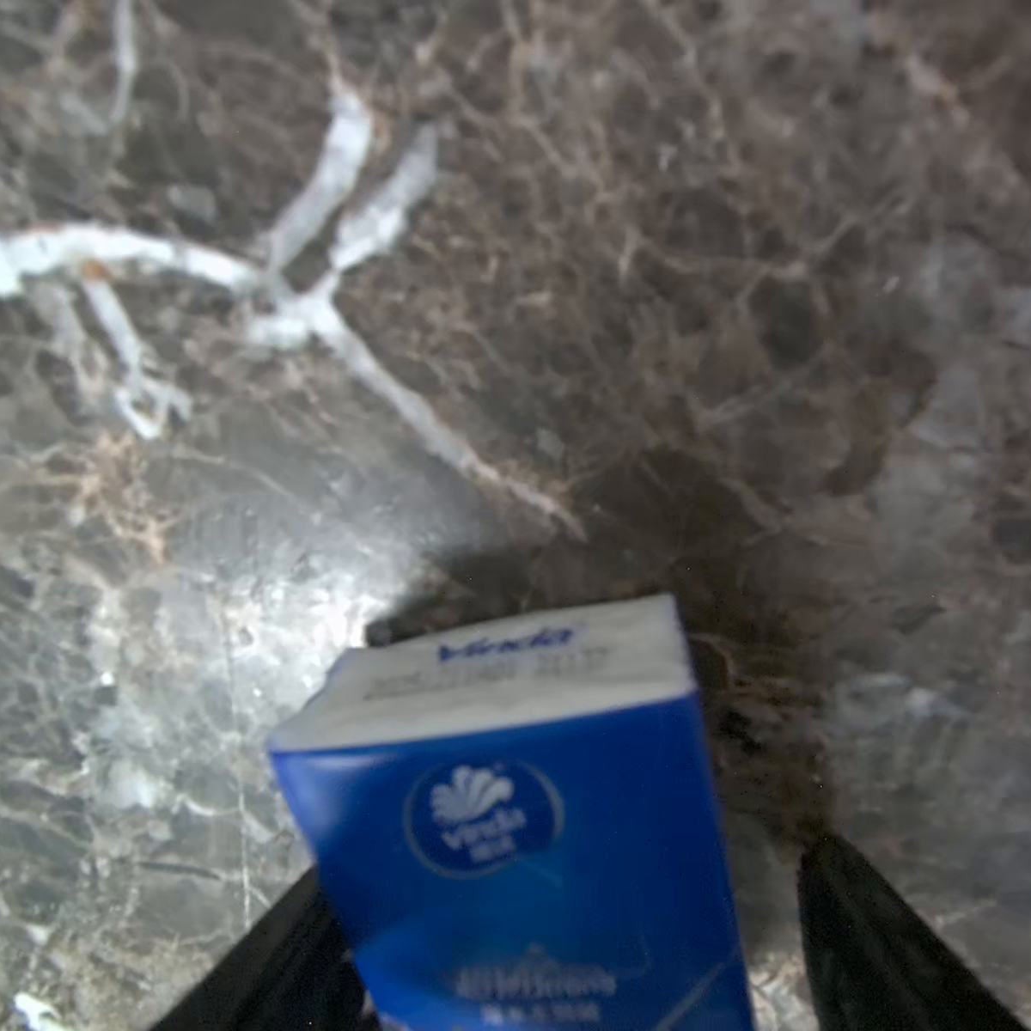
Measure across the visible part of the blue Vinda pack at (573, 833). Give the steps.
True span ≈ 4.9 cm
Opposite edges: (321, 876), (718, 809)
Span in pixels = √((718 − 321)² + (876 − 809)²) = 403 px
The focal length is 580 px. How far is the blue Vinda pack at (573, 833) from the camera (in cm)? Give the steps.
Depth = focal length × true span / span in pixels = 580 × 4.9 / 403 = 7.1 cm
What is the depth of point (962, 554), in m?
0.078
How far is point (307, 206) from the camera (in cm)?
7.4
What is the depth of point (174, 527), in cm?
9.0
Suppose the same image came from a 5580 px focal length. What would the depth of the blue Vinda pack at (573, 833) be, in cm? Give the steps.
Depth = focal length × true span / span in pixels = 5580 × 4.9 / 403 = 67.8 cm
